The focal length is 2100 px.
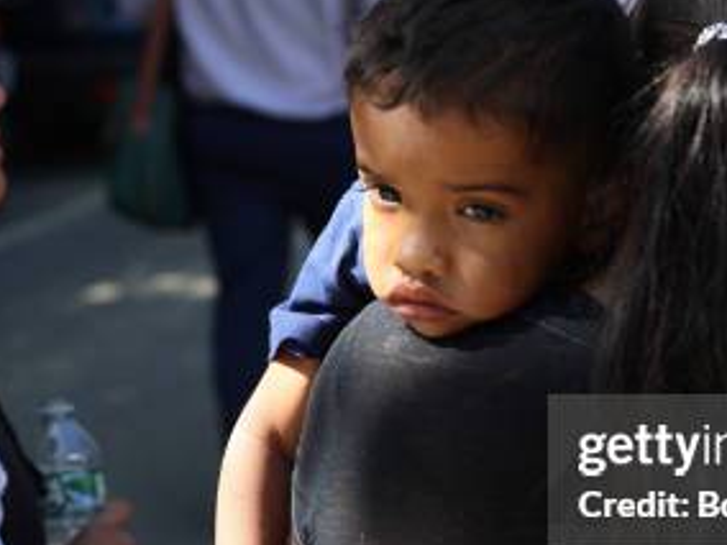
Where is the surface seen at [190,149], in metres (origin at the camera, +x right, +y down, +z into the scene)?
(-0.42, -0.30, 5.10)

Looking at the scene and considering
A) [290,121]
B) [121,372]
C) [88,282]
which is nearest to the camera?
[290,121]

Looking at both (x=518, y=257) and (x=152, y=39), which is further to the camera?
(x=152, y=39)

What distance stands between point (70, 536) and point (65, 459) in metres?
0.24

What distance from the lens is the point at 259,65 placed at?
16.5 ft

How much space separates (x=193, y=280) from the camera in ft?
28.1

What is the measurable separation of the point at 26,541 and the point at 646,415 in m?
0.84

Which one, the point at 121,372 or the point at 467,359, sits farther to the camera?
the point at 121,372

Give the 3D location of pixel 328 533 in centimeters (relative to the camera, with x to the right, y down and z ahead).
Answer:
(-3, 19, 157)

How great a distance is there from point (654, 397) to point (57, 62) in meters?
9.75

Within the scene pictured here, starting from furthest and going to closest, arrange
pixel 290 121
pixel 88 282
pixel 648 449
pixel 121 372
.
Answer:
pixel 88 282 > pixel 121 372 > pixel 290 121 > pixel 648 449

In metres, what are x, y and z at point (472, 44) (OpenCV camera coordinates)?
(0.08, -0.16, 1.49)

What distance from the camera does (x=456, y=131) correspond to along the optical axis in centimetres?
151

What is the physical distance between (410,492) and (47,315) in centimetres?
663

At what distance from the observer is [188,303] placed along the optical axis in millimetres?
8163

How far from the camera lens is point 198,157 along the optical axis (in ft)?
16.7

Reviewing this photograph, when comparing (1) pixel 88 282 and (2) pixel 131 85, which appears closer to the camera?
(2) pixel 131 85

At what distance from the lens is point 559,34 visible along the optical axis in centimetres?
150

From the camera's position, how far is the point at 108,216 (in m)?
10.1

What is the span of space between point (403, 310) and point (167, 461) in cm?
464

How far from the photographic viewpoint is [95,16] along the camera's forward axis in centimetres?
1085

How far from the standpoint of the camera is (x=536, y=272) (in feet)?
5.08

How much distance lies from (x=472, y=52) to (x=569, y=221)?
0.15 m
